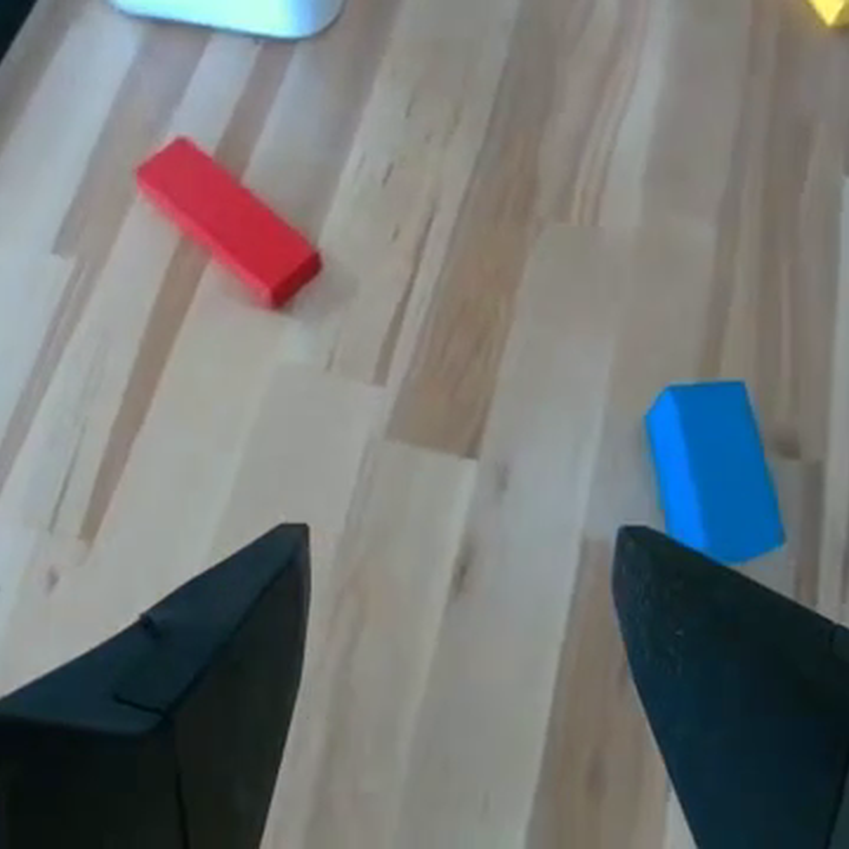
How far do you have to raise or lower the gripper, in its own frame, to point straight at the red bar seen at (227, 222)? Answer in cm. The up/down offset of the red bar seen at (227, 222) from the tool axis, in the gripper frame, is 2.8 centimeters up.
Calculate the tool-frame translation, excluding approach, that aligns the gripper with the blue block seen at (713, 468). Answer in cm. The gripper should go 9.6 centimeters to the right and 4.7 centimeters down.
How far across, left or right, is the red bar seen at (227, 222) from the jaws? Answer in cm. My estimate is 8.7 centimeters to the left.
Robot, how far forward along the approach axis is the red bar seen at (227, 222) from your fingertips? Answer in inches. 9.4 inches forward.
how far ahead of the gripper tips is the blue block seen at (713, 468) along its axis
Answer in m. 0.149 meters in the pointing direction.
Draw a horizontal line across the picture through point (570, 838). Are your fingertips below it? No.
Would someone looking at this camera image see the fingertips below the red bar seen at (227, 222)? Yes.
